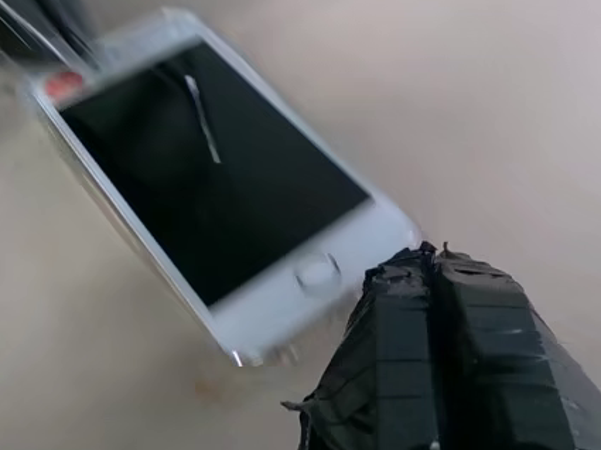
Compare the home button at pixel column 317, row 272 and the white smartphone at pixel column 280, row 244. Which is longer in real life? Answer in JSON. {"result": "white smartphone"}
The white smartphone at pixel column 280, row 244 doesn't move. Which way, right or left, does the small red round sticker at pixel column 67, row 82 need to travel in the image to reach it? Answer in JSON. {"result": "right"}
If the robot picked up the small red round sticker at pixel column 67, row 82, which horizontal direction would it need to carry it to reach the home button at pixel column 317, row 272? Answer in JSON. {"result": "right"}
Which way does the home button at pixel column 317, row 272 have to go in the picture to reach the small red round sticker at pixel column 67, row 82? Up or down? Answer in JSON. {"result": "up"}
